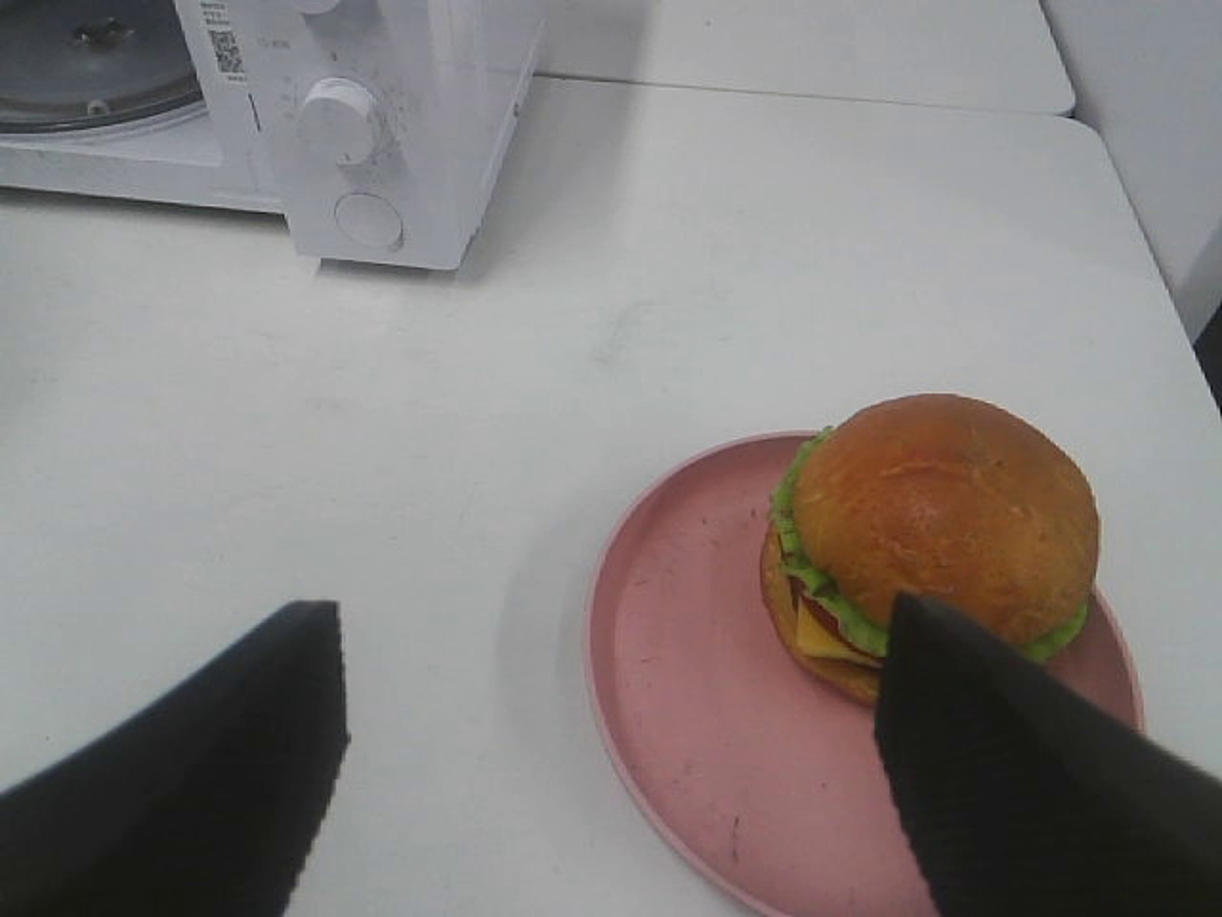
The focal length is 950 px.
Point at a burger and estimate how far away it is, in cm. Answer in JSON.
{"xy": [938, 526], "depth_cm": 31.6}
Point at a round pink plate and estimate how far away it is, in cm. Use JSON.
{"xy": [707, 669], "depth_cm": 38.4}
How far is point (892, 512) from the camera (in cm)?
32.2
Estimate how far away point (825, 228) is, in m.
0.591
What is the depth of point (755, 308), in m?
0.539
